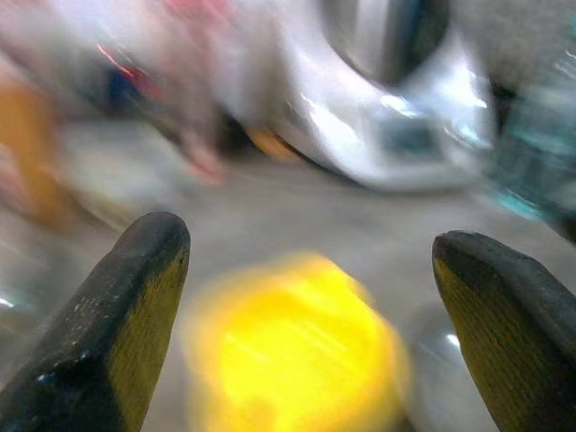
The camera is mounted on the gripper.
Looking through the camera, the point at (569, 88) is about 44.0 centimeters away.
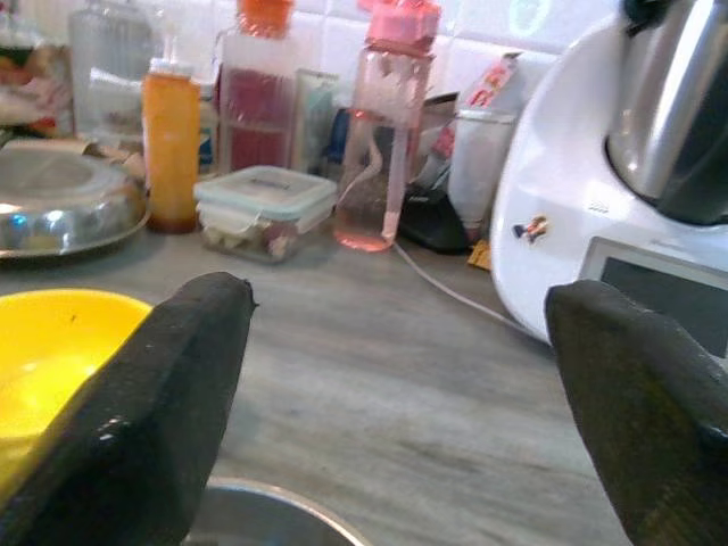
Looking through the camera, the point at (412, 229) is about 56.6 centimeters away.
